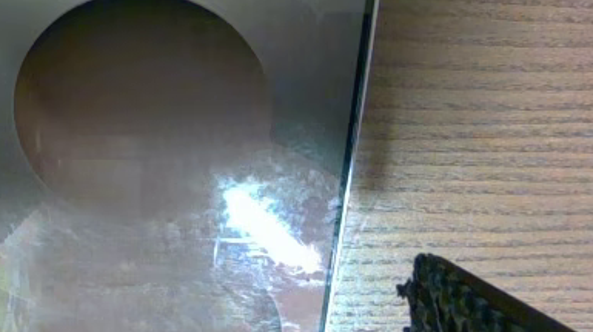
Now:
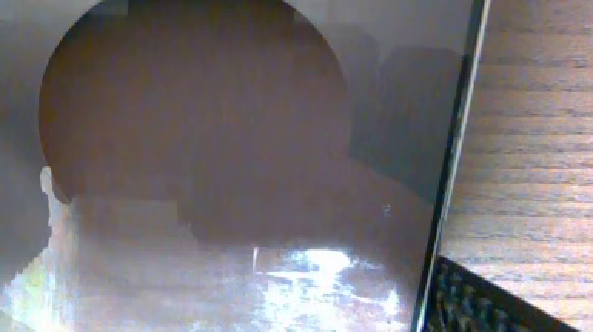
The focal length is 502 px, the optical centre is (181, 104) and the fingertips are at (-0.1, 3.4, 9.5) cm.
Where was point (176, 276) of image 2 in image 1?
[131, 242]
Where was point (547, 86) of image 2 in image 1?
[433, 85]
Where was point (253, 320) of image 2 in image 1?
[196, 280]
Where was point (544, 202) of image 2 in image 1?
[435, 180]
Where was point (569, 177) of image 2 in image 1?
[453, 159]
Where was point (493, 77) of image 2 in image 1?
[390, 78]
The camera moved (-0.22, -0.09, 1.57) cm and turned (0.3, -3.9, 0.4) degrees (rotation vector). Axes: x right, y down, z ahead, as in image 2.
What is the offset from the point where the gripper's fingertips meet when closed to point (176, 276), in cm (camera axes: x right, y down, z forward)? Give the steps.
Match in image 1: (131, 242)
Lens distortion: small
Corrected for the turn = (131, 242) rotated by (-0.3, 3.9, -0.4) degrees = (166, 244)
Shift in y = 244 − 276 = -32 px
Pixels from centre = 244 − 104 = 140 px
Depth = (focal length × move down − pixels from centre × move ahead) / shift = (502 × (-0.09) − 140 × 1.57) / (-32) = (-45.18 − 219.8) / (-32) = -264.98 / (-32) = 8.3 cm
Right of the camera = (x − centre x) × depth / focal length = (176 − 181) × 8.3 / 502 = -0.1 cm
Down from the camera = (y − centre y) × depth / focal length = (276 − 104) × 8.3 / 502 = 2.8 cm
From the fingertips = (right, down, depth) − fingertips = (-0.1, 2.8, 8.3) − (-0.1, 3.4, 9.5) = (0.0, -0.6, -1.2) cm
If I closed now, would that point be between the fingertips? maybe
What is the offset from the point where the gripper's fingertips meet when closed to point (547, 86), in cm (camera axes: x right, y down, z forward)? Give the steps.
Match in image 1: (433, 85)
Lens distortion: small
Corrected for the turn = (433, 85) rotated by (-0.3, 3.9, -0.4) degrees = (477, 85)
Shift in x = 477 − 547 = -70 px
Pixels from centre = 477 − 181 = 296 px
Depth = (focal length × move right − pixels from centre × move ahead) / shift = (502 × (-0.22) − 296 × 1.57) / (-70) = (-110.44 − 464.72) / (-70) = -575.16 / (-70) = 8.2 cm
Right of the camera = (x − centre x) × depth / focal length = (547 − 181) × 8.2 / 502 = 6.0 cm
Down from the camera = (y − centre y) × depth / focal length = (86 − 104) × 8.2 / 502 = -0.3 cm
From the fingertips = (right, down, depth) − fingertips = (6.0, -0.3, 8.2) − (-0.1, 3.4, 9.5) = (6.1, -3.7, -1.3) cm
If I closed now, would that point be between the fingertips? no
